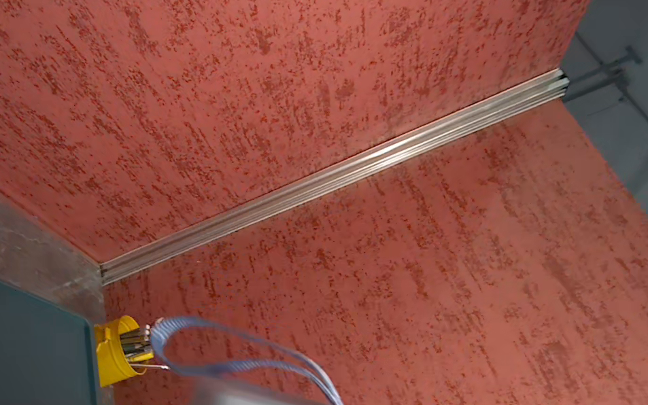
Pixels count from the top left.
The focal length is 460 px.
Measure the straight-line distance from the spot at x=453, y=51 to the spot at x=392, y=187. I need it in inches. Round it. 10
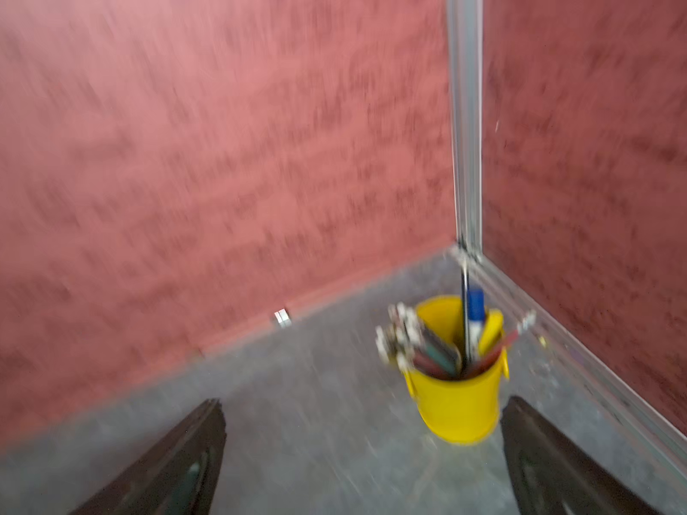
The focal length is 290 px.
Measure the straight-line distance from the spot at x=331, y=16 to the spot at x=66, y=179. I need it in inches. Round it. 14
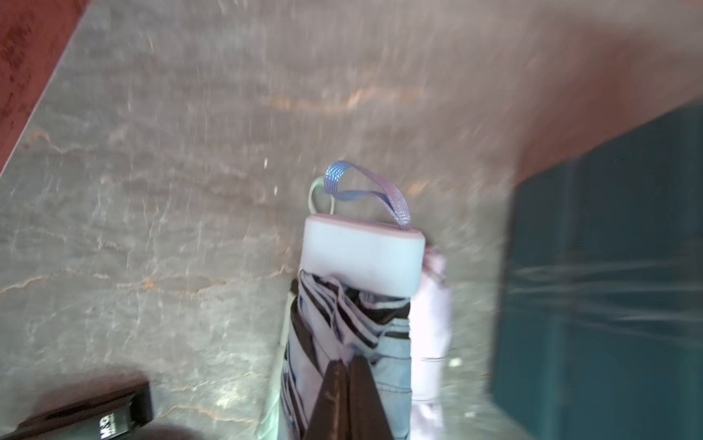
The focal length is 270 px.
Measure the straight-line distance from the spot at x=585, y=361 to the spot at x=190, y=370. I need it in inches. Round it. 12
